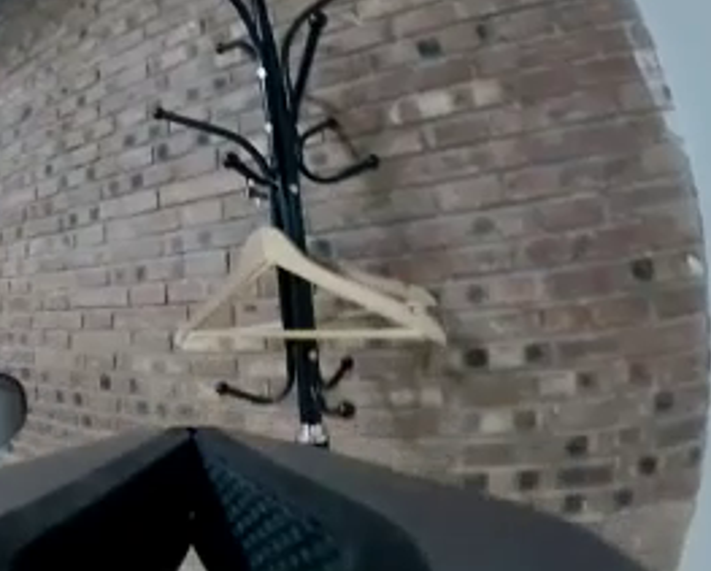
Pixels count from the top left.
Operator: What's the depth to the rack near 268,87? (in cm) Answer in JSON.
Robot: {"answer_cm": 55.8}
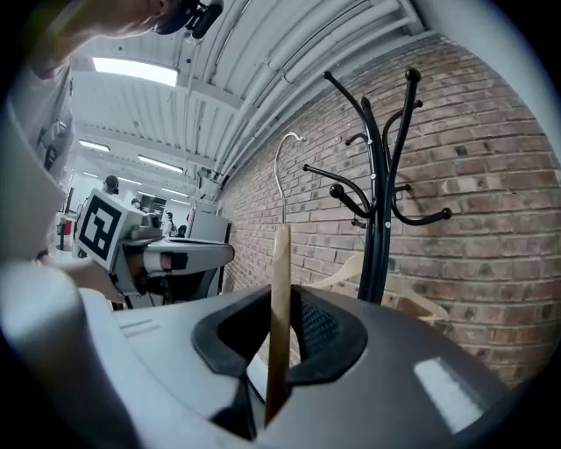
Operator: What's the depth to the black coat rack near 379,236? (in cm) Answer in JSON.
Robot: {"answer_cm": 20.5}
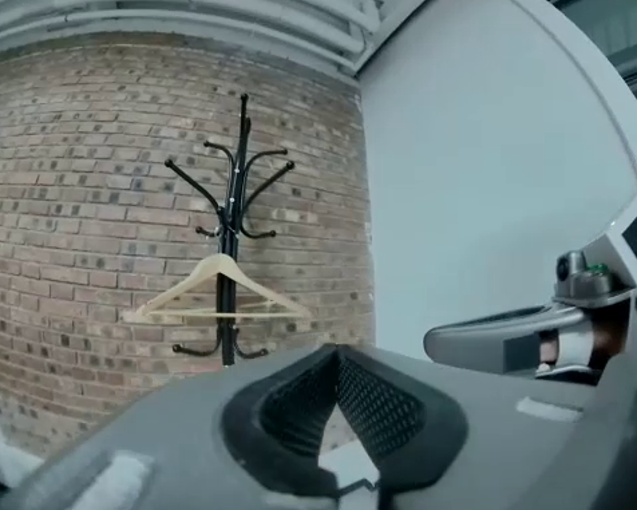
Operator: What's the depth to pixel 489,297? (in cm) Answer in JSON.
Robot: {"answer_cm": 50.2}
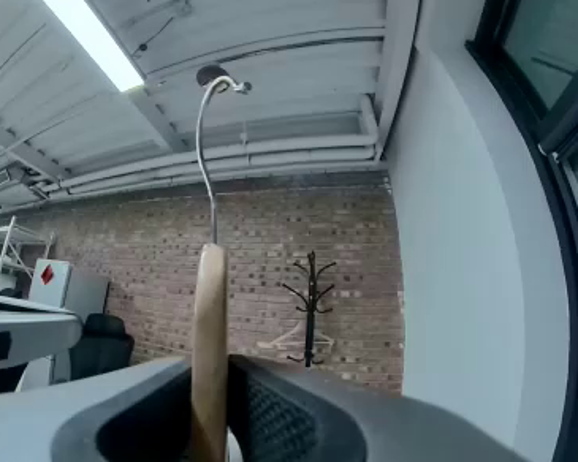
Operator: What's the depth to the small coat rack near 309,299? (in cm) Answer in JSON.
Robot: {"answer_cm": 153.9}
